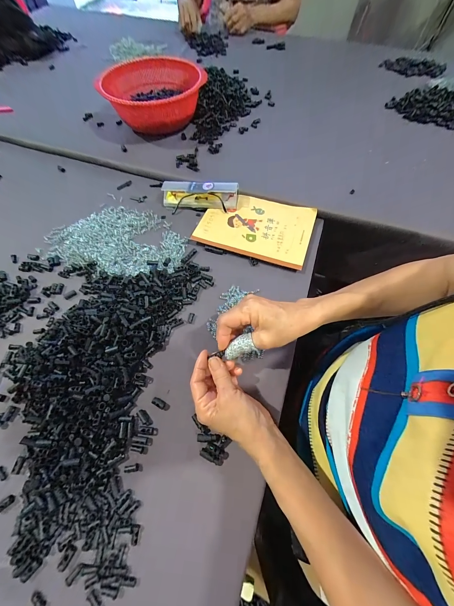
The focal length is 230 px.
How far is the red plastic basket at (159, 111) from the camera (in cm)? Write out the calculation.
Edge pixels: (94, 83), (206, 82)
Actual size: about 26.9 cm
Size in pixels = sqrt((206 - 94)^2 + (83 - 82)^2) = 112 px
Depth = focal length * actual size / size in pixels = 230 * 26.9 / 112 = 55.2 cm
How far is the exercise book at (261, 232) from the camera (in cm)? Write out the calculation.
Edge pixels: (204, 214), (309, 242)
Actual size: about 20.9 cm
Size in pixels = sqrt((309 - 204)^2 + (242 - 214)^2) = 109 px
Depth = focal length * actual size / size in pixels = 230 * 20.9 / 109 = 44.1 cm
